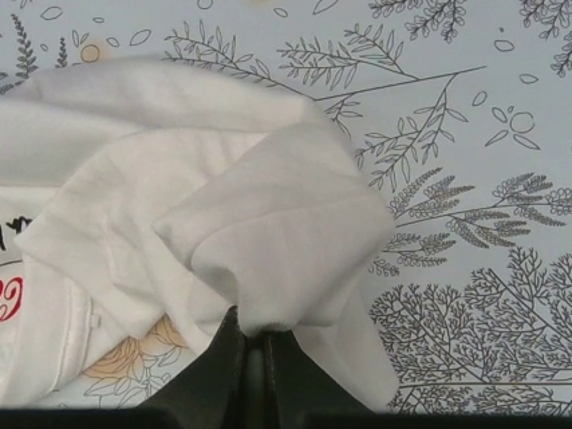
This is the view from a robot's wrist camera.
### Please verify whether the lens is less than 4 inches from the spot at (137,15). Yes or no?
no

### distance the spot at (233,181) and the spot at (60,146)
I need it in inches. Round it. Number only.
3

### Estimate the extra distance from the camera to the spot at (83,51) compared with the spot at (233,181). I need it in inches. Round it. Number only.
3

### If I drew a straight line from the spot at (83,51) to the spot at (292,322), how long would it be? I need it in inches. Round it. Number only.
7

